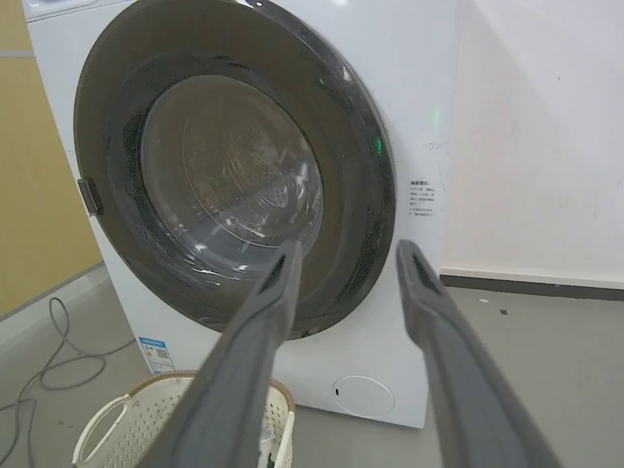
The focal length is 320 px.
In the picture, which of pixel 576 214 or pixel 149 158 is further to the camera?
pixel 576 214

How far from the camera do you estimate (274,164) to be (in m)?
0.481

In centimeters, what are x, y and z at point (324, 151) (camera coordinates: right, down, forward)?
(1.5, -9.8, 37.7)

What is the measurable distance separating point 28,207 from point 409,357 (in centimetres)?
113.9

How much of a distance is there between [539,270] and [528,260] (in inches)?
1.79

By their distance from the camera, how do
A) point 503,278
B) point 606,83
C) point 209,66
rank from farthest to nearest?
point 503,278 → point 606,83 → point 209,66

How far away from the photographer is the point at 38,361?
34.58 inches

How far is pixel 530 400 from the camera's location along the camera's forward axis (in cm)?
59.9

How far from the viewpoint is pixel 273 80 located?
1.186ft

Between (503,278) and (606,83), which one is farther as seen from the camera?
(503,278)

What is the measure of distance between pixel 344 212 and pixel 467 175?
583 mm

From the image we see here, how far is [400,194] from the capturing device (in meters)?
0.388

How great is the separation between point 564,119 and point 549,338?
21.27 inches

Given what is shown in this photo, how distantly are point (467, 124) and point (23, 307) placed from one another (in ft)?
4.478

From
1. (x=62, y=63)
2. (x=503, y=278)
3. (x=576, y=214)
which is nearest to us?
(x=62, y=63)

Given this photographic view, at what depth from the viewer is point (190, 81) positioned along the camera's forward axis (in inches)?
16.62

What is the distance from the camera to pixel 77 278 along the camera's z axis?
113.7 centimetres

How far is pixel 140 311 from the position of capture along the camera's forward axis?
0.662 metres

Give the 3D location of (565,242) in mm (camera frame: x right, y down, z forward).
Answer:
(694, 23, 804)

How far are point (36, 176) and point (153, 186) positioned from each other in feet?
2.424

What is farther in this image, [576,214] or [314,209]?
[576,214]

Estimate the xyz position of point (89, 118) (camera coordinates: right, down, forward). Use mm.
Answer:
(-309, -161, 463)

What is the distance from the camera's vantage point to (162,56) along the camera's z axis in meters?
0.387
